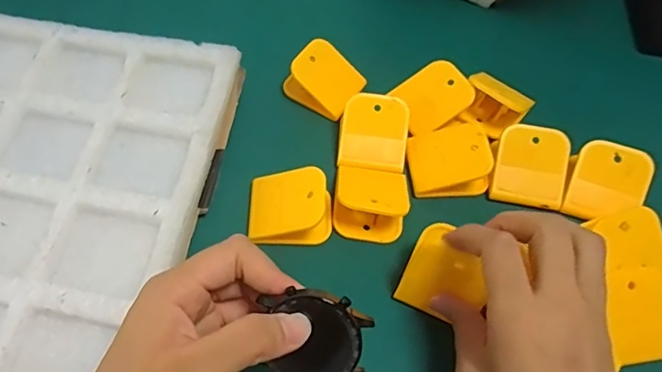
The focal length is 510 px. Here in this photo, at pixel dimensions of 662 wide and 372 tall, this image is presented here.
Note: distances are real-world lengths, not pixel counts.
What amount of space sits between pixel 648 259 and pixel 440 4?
28.7 cm

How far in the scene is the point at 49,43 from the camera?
0.37 metres

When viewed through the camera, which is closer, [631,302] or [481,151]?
[631,302]

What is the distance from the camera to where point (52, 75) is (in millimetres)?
360

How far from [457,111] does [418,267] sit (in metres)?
0.14

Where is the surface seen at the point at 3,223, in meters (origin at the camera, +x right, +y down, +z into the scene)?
(-0.207, 0.024, 0.302)

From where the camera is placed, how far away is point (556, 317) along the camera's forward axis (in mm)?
249

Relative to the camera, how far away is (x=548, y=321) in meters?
0.25

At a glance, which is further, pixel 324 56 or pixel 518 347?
pixel 324 56

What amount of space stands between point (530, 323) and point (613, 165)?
0.18m

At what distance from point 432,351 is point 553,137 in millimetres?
175

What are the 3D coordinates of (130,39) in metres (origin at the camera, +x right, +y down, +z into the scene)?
(-0.154, -0.113, 0.380)

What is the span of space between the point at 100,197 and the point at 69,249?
0.04m

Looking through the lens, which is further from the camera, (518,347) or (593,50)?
(593,50)

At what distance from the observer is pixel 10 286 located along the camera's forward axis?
0.908ft

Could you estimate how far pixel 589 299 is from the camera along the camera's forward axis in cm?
26.1

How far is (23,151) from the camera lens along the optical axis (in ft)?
1.07

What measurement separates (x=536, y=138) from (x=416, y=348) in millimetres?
173

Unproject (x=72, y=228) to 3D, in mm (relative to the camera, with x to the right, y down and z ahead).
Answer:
(-161, 26, 302)

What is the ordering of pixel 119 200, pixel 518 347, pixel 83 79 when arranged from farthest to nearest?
pixel 83 79 > pixel 119 200 > pixel 518 347

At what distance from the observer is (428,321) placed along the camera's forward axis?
322 mm

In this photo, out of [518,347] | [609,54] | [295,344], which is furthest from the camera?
[609,54]

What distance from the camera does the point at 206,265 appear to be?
8.72 inches
